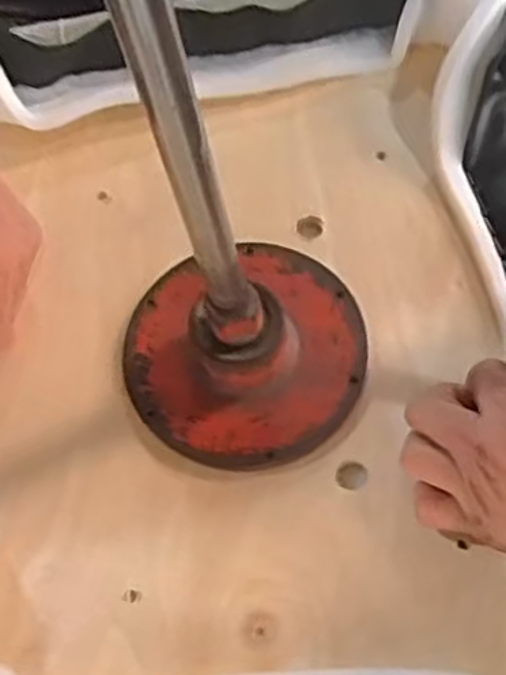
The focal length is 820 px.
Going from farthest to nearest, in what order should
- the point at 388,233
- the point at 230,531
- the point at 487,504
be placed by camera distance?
the point at 388,233, the point at 230,531, the point at 487,504

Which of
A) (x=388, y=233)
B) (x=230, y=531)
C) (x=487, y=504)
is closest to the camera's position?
(x=487, y=504)

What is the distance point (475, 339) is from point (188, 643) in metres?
0.247

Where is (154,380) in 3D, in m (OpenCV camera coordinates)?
(-0.058, 0.027, 0.501)

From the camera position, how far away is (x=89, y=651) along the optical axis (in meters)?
0.454

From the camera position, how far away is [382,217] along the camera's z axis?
547 millimetres

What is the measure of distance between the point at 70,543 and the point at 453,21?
433 mm

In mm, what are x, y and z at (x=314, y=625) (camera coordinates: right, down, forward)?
(35, 162, 449)

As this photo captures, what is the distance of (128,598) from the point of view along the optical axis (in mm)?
463

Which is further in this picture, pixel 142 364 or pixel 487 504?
pixel 142 364

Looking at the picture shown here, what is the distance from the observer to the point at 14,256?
1.653 feet

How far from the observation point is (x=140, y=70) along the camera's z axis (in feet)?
0.945

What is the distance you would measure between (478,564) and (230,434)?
0.162 meters

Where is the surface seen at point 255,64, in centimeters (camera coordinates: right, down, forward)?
(0.4, -19.1, 60.9)

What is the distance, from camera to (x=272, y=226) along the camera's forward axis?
0.549 metres

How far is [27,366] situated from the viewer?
528 millimetres

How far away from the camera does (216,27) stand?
61.0 centimetres

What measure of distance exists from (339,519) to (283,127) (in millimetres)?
280

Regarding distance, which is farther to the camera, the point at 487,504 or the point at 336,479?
the point at 336,479

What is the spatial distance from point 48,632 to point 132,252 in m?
0.245

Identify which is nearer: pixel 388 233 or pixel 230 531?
pixel 230 531

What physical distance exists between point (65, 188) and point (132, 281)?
90 mm

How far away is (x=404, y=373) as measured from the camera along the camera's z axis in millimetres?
495
